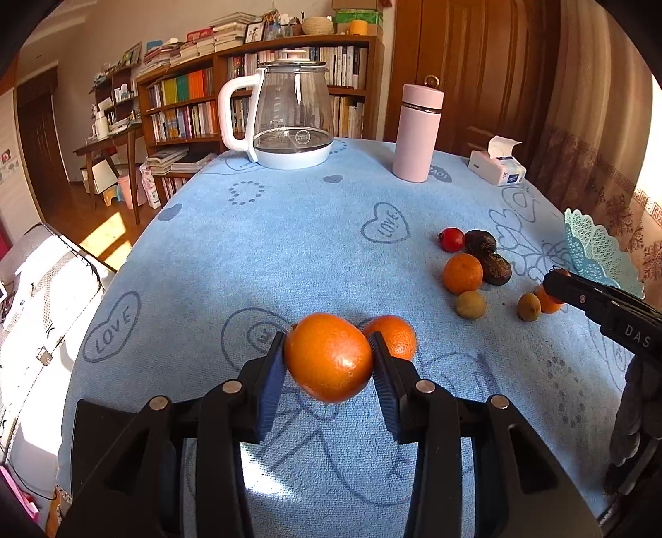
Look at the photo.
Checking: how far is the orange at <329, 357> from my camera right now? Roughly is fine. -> 10 centimeters from the camera.
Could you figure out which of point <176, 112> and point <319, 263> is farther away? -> It's point <176, 112>.
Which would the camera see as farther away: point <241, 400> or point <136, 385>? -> Point <136, 385> is more distant.
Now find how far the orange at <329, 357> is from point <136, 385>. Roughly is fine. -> The distance is about 15 centimeters.
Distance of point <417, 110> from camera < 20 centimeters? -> no
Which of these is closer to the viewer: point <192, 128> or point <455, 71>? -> Looks like point <455, 71>.
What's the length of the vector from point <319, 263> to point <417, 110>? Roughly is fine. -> My estimate is 28 centimeters.
